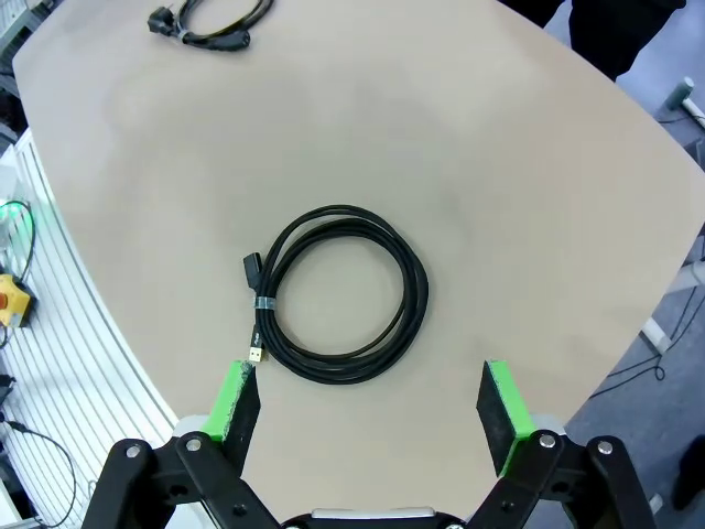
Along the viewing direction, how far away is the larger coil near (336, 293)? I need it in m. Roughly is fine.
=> 0.36 m.
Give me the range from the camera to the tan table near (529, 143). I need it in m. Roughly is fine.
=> 0.36 m.
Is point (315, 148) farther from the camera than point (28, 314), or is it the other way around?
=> Point (28, 314).
